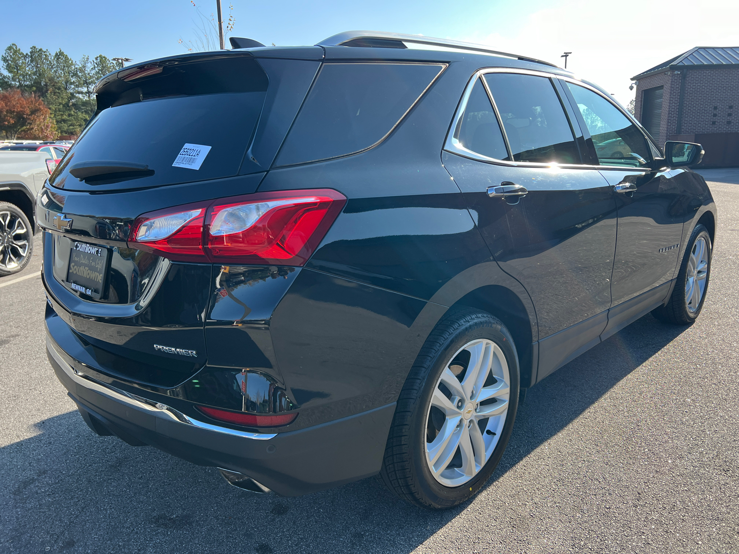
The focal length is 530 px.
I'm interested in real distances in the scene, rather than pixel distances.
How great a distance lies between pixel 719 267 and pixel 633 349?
10.3 ft

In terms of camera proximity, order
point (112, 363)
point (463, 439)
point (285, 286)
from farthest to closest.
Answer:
1. point (463, 439)
2. point (112, 363)
3. point (285, 286)

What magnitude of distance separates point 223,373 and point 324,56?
3.62 feet

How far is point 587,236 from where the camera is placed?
8.83 ft

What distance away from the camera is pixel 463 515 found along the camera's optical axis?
2.19 m

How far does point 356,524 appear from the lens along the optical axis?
213 cm

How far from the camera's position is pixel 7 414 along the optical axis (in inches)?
119

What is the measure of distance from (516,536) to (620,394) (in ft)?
4.88

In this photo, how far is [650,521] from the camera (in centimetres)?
212

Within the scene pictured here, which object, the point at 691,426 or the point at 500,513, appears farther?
the point at 691,426

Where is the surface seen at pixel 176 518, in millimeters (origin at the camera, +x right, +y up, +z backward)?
(-787, -985, -2164)

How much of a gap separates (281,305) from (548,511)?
1.49 meters

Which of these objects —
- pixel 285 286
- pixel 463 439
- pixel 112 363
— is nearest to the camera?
pixel 285 286

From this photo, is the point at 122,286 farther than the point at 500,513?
No

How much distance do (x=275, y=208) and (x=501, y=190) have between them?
1036mm

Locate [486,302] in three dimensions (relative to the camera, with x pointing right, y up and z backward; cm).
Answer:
(50, -11, -225)

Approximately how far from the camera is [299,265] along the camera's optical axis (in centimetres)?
153

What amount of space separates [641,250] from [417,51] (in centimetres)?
196

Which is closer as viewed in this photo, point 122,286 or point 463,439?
point 122,286

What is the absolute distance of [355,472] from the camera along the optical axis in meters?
1.81

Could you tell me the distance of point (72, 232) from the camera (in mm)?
1930

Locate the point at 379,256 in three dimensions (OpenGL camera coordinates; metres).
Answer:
(0.03, 0.07, -1.70)

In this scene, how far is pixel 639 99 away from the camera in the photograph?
106ft
